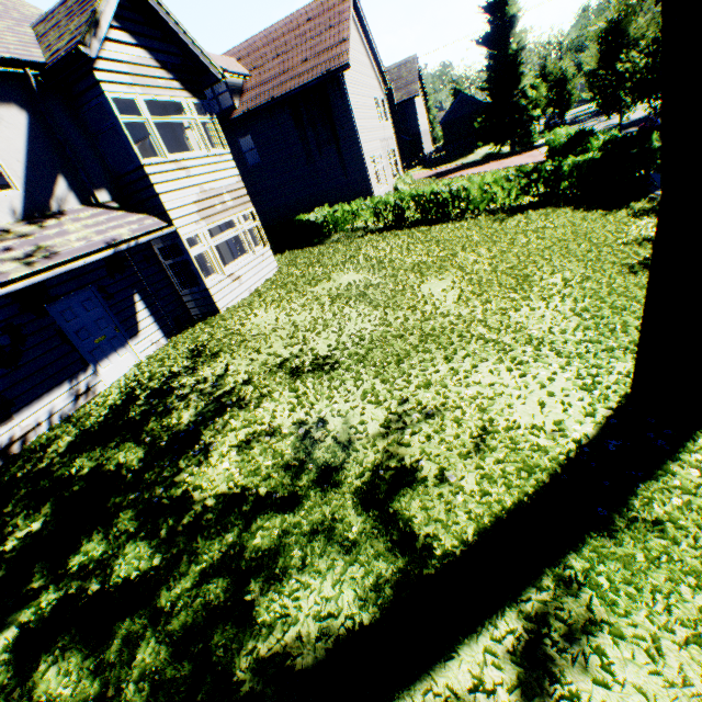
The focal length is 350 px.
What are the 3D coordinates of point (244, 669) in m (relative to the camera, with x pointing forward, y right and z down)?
(2.93, -0.89, 2.66)

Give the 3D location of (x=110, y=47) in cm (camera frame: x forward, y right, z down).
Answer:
(870, -596, -751)

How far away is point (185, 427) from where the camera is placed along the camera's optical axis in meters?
6.33

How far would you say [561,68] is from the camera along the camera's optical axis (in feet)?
108

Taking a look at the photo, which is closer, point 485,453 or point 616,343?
point 485,453

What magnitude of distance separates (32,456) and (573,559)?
8.83 meters

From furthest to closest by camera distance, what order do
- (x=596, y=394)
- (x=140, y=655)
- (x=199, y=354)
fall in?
(x=199, y=354), (x=596, y=394), (x=140, y=655)

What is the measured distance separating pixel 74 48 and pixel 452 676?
1226 centimetres

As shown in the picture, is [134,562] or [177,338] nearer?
[134,562]

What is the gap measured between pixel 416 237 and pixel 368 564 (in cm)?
1281

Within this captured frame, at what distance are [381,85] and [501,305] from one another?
2509 cm

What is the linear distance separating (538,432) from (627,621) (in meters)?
2.17

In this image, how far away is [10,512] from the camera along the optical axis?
5297 mm

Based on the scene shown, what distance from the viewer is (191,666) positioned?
3.01 metres

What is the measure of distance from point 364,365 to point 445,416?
206cm

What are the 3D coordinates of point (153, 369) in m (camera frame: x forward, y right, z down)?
(8.55, -4.82, 0.44)

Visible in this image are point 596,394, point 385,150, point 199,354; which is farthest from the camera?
point 385,150

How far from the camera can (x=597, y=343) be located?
6.04 metres

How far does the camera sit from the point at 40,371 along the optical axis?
7.53 meters

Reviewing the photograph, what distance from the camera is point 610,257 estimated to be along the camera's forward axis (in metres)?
8.91

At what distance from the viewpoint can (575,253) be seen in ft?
31.4

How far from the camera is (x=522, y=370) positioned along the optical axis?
18.8 feet

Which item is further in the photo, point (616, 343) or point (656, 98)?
point (656, 98)
